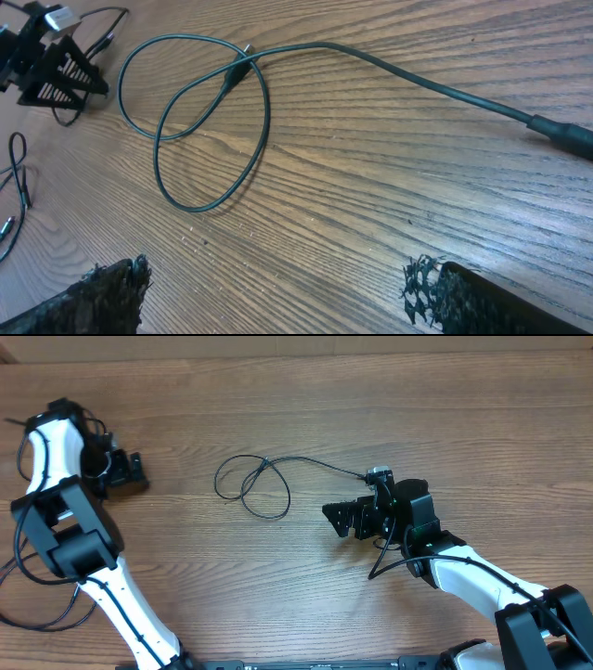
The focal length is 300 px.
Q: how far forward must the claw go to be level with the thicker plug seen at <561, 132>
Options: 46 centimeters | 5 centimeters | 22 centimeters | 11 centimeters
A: 5 centimeters
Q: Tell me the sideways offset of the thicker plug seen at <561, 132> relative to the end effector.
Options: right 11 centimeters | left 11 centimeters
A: right 11 centimeters
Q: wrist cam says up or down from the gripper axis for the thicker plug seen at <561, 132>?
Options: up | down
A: up
